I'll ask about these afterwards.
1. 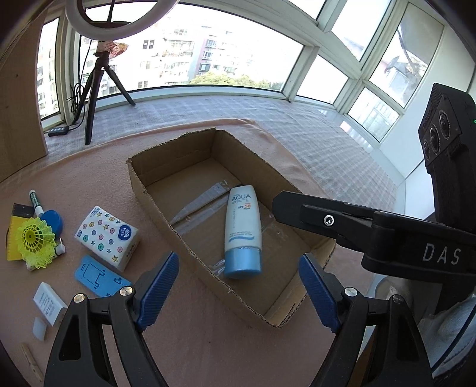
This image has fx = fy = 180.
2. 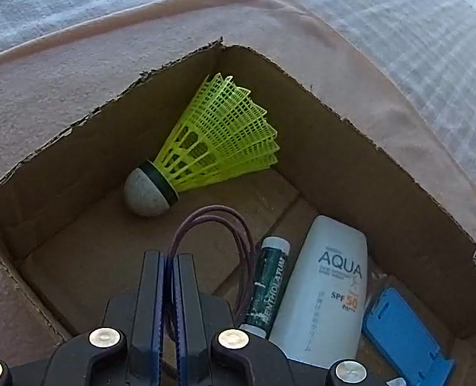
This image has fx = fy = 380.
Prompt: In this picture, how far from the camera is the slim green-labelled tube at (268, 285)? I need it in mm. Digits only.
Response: 191

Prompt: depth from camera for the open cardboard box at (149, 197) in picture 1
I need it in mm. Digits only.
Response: 176

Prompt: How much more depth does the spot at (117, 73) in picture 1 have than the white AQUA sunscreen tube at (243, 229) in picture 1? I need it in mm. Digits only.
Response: 99

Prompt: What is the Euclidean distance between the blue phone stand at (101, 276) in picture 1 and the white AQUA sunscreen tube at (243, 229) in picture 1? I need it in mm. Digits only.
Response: 188

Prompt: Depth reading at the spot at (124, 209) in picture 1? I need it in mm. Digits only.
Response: 224

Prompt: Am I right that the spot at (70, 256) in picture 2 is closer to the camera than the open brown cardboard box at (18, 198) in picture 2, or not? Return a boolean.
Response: False

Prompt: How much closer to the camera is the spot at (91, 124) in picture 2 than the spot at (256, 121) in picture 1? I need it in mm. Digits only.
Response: 355

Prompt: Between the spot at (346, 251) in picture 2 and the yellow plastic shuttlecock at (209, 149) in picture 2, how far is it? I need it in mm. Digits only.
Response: 95

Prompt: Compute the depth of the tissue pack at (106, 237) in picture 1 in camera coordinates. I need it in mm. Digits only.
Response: 168

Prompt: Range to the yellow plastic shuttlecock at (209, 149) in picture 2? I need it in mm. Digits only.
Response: 187

